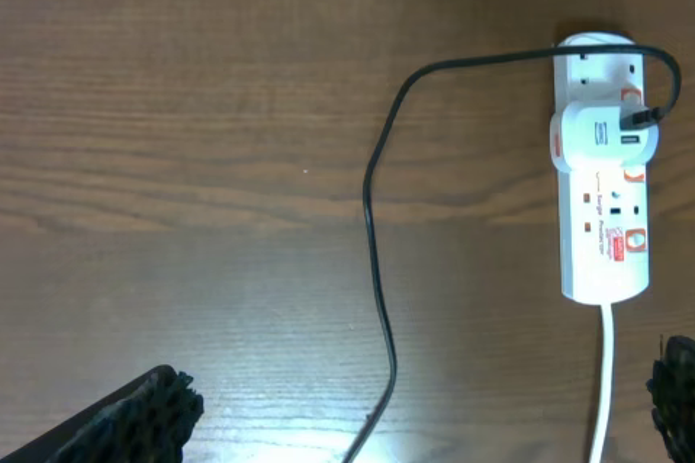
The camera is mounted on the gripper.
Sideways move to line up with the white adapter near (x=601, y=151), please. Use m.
Right by 0.134 meters.

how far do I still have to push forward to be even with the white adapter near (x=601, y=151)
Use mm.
245 millimeters.

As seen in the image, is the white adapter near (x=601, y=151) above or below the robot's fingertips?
Above.

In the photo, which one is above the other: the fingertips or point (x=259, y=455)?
The fingertips.

